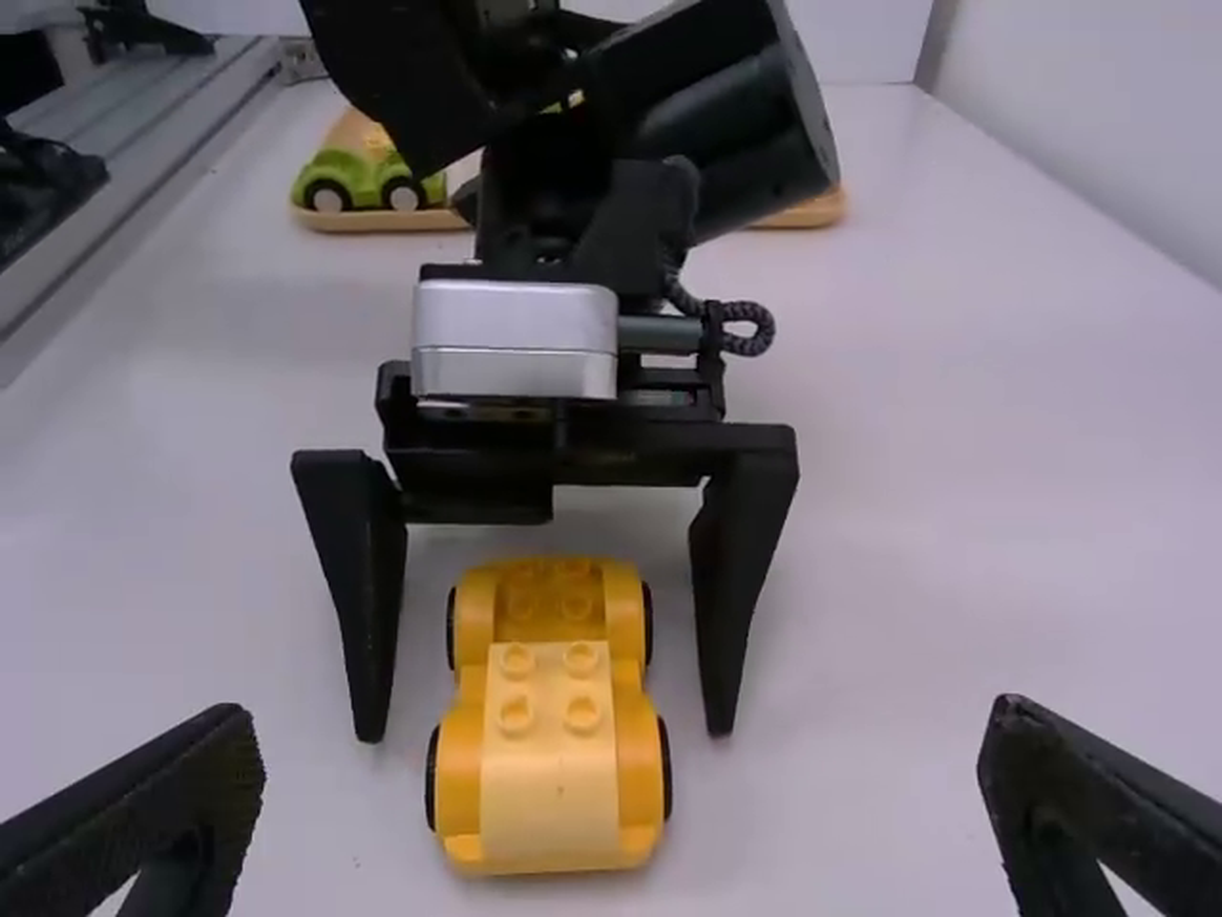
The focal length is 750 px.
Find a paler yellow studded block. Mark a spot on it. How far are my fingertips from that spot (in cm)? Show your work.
Where the fingertips would meet: pixel (618, 742), depth: about 9.5 cm
Paler yellow studded block: pixel (548, 755), depth: about 17.6 cm
Forward = object depth - fingertip depth = 17.6 - 9.5 = 8.1 cm
Right of the fingertips: about -1.6 cm
Down from the fingertips: about 3.3 cm
Total distance = sqrt(forward^2 + right^2 + down^2) = sqrt(8.1^2 + (-1.6)^2 + 3.3^2) = 8.9 cm
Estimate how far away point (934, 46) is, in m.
0.78
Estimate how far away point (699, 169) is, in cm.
21.8
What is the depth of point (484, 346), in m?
0.15
